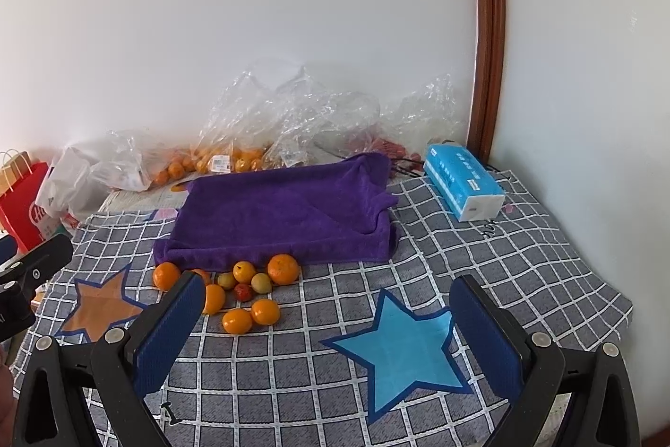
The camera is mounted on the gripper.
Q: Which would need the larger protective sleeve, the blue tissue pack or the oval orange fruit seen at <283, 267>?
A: The blue tissue pack
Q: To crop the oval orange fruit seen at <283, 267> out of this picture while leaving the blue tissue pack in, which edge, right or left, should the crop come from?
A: Left
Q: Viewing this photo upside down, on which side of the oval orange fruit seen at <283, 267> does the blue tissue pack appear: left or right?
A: Left
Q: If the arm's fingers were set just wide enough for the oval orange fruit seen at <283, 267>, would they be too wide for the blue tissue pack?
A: No
